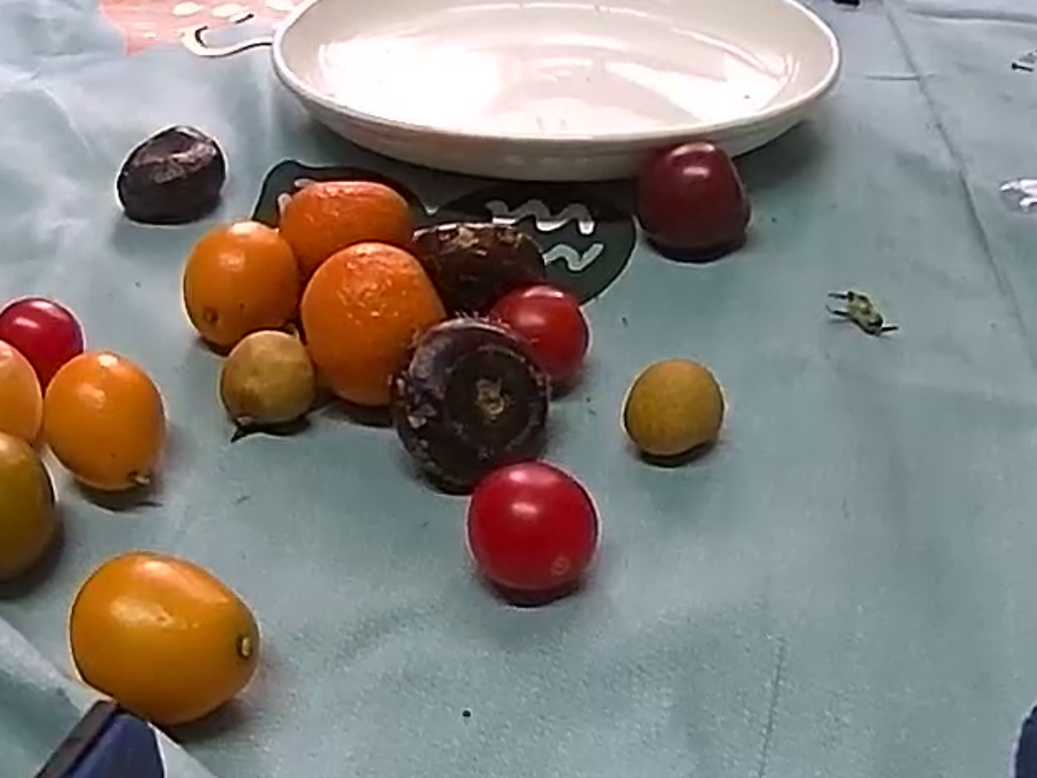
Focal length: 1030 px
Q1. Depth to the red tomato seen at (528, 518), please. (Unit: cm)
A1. It's 23.3 cm away.

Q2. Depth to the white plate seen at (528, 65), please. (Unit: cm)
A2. It's 47.4 cm away.

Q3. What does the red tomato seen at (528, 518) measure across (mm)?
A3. 30 mm

